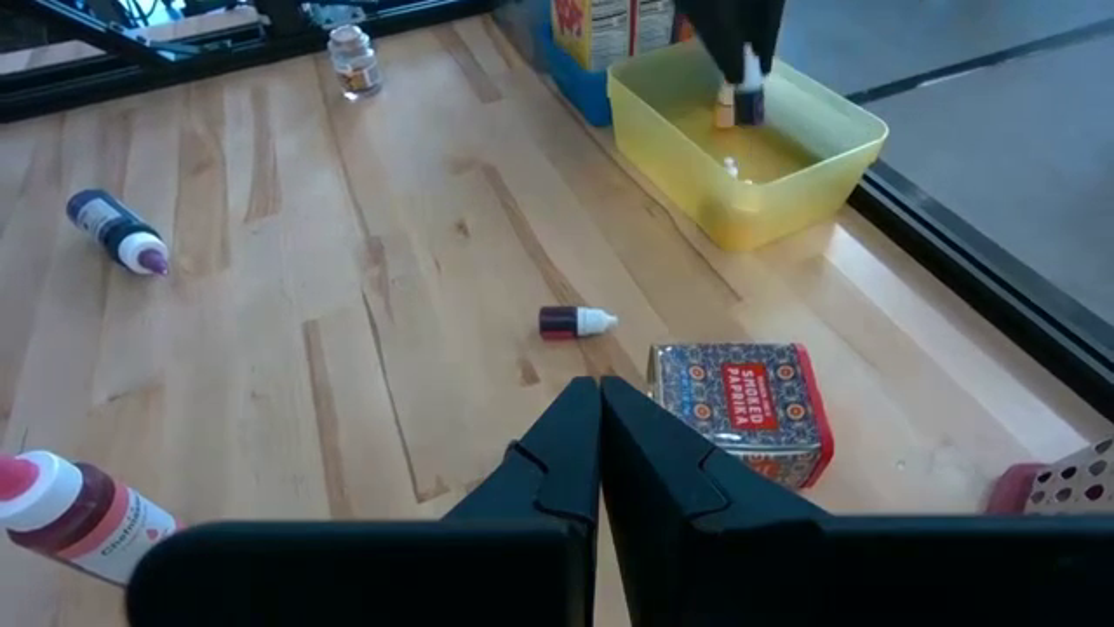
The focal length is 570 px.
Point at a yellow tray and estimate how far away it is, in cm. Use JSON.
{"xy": [791, 188], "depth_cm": 35.7}
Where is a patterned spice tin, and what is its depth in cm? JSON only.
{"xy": [737, 389], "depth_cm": 28.2}
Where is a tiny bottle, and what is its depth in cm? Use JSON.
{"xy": [75, 516], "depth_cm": 22.4}
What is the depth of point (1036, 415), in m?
0.311
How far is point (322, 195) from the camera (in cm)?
47.3
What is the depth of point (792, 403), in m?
0.274
